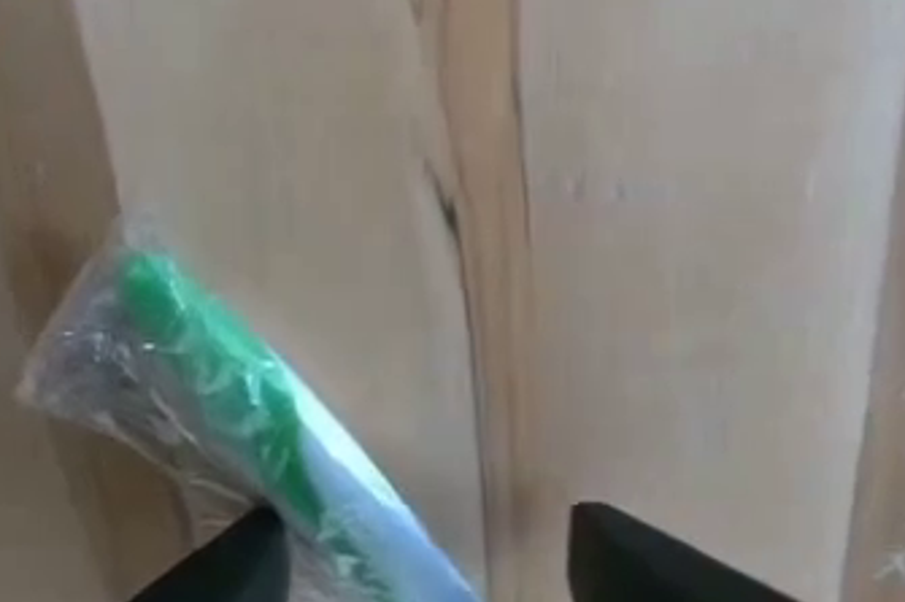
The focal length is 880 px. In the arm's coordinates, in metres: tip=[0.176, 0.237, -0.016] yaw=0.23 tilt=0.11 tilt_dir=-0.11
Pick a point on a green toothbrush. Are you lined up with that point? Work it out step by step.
Green toothbrush: at (285, 484)
Where the gripper would land: (442, 533)
Gap right in the picture ~ -0.020 m
Gap up in the picture ~ 0.013 m
Picture right, in the arm's axes = (cos(yaw), sin(yaw)) = (cos(0.23), sin(0.23)) = (0.974, 0.228)
Picture up, in the arm's axes = (-sin(yaw), cos(yaw)) = (-0.228, 0.974)
Move = gap right * picture right + gap up * picture up = -0.020 * (0.974, 0.228) + 0.013 * (-0.228, 0.974) = (-0.022, 0.008) m
Goal = tip + move = (0.176, 0.237) + (-0.022, 0.008) = (0.154, 0.245) m
Length of the move = sqrt((-0.022)**2 + 0.008**2) = 0.023 m
Lined up (within 0.02 m)? 0.023 >= 0.02, so no
